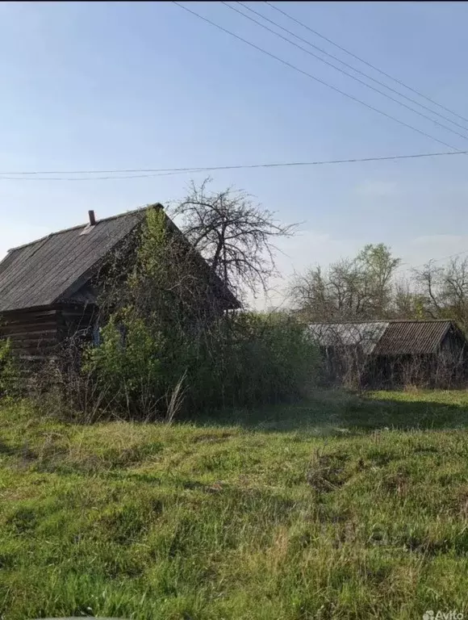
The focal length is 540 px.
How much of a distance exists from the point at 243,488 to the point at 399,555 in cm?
214

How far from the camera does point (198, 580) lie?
13.3 ft

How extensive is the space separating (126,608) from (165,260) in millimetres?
9235

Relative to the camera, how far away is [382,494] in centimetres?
562

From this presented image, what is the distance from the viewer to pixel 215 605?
367 centimetres

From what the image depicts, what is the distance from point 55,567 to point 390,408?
1033cm

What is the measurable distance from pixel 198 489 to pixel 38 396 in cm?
781

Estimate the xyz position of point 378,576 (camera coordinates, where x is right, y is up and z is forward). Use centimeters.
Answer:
(106, -195, 392)

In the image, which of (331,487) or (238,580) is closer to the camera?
(238,580)

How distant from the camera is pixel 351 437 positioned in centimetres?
859

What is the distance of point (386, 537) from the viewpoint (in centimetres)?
460

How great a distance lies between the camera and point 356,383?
68.4ft

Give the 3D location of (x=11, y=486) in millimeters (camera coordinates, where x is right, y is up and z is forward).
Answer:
(-2706, -2146, 6531)

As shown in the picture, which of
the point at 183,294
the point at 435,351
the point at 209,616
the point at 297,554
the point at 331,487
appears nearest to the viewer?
the point at 209,616

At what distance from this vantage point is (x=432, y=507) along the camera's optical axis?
5309mm

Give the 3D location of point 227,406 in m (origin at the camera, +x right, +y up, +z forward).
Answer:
(-0.16, -2.26, 12.60)

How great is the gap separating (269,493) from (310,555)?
1691mm

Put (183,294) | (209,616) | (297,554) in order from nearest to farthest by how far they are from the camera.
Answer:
1. (209,616)
2. (297,554)
3. (183,294)

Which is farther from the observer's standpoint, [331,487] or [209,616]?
[331,487]

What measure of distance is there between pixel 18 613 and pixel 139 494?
2006mm

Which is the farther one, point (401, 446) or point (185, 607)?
point (401, 446)

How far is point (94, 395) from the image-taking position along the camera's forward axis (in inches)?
473

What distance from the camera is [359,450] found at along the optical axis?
23.5 ft
